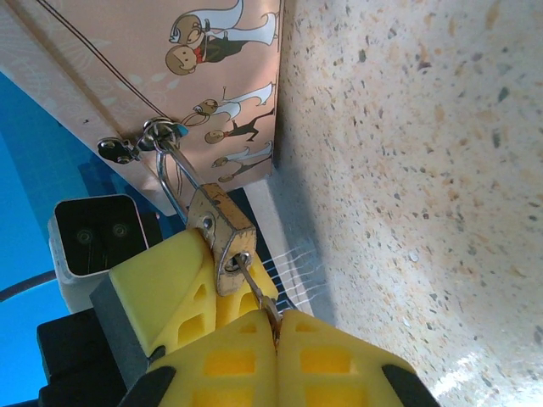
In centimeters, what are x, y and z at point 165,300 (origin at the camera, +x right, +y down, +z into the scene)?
(-3.4, 2.9, 10.4)

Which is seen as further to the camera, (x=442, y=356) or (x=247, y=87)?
(x=247, y=87)

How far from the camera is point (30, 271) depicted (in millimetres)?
655

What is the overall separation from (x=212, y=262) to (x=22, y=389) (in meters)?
0.803

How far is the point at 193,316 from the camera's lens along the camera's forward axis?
0.110 m

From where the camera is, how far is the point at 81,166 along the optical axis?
680 millimetres

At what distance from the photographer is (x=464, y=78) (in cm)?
6.1

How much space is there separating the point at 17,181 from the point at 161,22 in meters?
0.743

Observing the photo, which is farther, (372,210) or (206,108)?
(206,108)

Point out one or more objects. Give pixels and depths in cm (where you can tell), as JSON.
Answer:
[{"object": "pink tin", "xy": [216, 93], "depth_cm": 13.6}, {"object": "key", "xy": [253, 290]}, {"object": "padlock", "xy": [219, 231], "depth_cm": 10.3}]

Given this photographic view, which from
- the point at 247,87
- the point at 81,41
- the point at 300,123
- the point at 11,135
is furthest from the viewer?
the point at 11,135

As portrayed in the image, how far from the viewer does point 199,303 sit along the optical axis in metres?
0.107

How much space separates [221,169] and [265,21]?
10.5 centimetres

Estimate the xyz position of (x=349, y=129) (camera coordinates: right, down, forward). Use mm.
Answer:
(26, -27, 114)

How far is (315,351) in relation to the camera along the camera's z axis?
71 mm

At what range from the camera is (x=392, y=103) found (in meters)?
0.085

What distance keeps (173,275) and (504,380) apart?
9.7cm

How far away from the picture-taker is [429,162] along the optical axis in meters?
0.080
